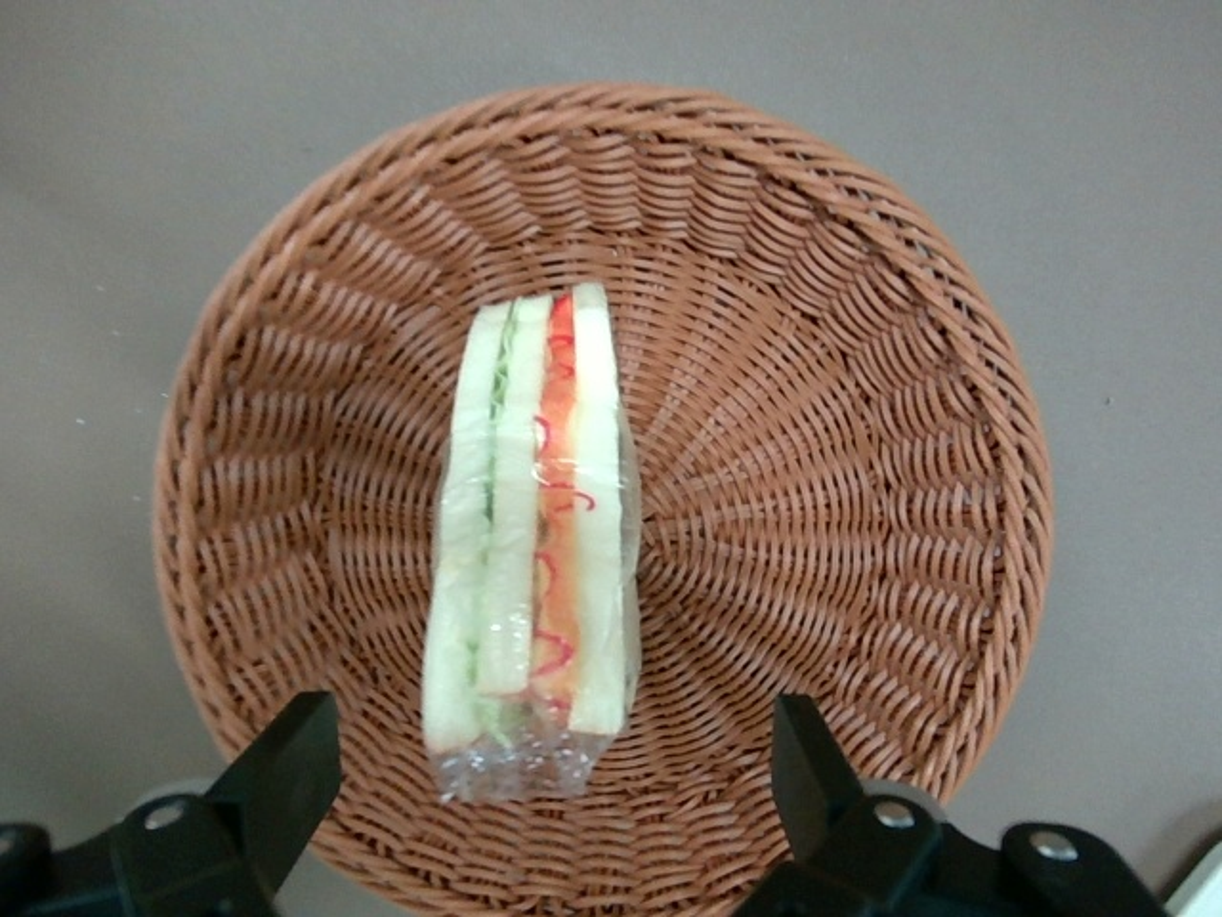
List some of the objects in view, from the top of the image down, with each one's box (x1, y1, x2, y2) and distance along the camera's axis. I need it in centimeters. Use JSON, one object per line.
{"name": "brown wicker basket", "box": [157, 84, 1050, 915], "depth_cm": 27.7}
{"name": "wrapped sandwich", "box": [422, 283, 640, 800], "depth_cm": 17.5}

